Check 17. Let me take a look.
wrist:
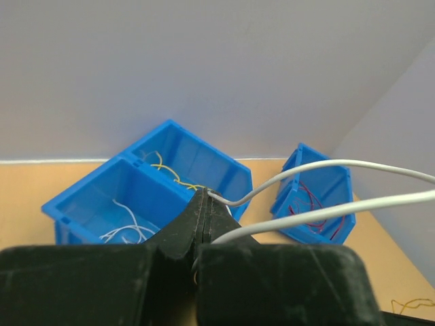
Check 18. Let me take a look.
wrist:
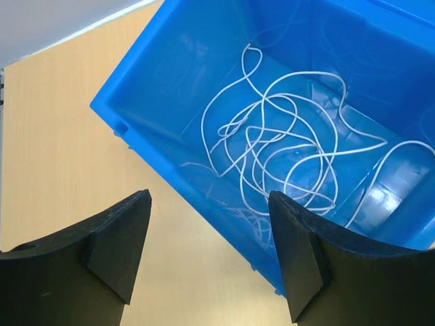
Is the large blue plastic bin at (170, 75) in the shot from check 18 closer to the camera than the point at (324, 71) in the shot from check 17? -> Yes
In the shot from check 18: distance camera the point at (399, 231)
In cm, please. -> ~18.3 cm
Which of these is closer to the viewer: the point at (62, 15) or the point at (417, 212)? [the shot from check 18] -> The point at (417, 212)
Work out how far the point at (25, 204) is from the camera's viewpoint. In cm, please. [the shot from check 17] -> ~43.9 cm
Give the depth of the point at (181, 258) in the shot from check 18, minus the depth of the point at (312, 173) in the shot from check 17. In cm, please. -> -45.7 cm
